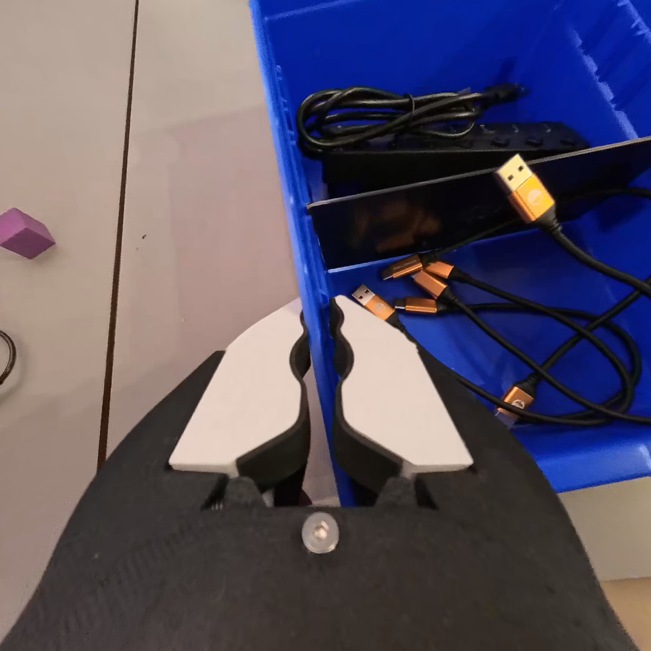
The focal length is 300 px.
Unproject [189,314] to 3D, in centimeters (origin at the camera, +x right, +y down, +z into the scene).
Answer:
(-10.1, -0.8, 22.1)

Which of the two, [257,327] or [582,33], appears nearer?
[257,327]

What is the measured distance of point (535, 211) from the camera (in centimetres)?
14.6

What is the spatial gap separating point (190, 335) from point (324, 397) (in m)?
0.145

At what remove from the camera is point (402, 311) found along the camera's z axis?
207 mm

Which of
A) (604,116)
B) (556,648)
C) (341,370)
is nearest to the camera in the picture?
(556,648)

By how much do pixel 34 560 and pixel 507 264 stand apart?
367 millimetres

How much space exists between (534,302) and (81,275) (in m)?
0.335

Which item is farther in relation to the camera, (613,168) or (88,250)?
(88,250)

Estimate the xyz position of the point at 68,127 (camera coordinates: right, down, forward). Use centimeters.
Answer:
(-24.3, -18.7, 28.1)

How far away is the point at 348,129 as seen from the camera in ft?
0.580

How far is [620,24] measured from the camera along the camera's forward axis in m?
0.166

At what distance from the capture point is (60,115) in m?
0.285

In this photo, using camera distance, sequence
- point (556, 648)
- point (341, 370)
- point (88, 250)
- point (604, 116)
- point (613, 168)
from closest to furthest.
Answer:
point (556, 648), point (341, 370), point (613, 168), point (604, 116), point (88, 250)

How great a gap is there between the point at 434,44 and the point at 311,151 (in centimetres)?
12.4

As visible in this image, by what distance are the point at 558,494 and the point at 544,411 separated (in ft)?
0.152

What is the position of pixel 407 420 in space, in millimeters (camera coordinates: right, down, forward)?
(20, 23, 73)

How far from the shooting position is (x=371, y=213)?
0.517 feet

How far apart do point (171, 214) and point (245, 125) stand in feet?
0.336

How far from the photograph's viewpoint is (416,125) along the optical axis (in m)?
0.182

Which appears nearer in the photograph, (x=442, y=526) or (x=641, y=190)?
(x=442, y=526)

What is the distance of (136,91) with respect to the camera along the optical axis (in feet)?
0.913

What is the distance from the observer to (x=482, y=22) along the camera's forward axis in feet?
0.652
